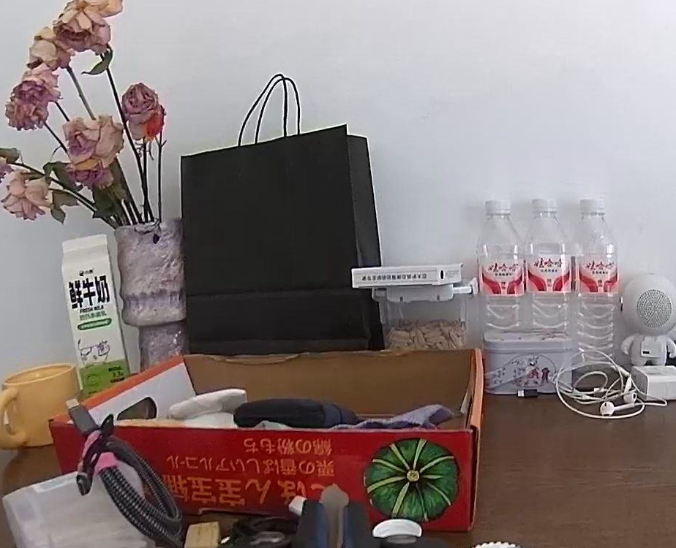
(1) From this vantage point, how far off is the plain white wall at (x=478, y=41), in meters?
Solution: The depth is 0.709 meters.
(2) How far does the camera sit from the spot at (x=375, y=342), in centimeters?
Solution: Roughly 68.2 centimeters.
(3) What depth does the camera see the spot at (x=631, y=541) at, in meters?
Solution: That's 0.272 meters.
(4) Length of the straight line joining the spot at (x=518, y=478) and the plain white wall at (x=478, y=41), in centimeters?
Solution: Roughly 59.3 centimeters in a straight line.
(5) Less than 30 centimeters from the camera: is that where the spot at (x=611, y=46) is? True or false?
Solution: False.
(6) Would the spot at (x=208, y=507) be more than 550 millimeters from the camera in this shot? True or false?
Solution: False.
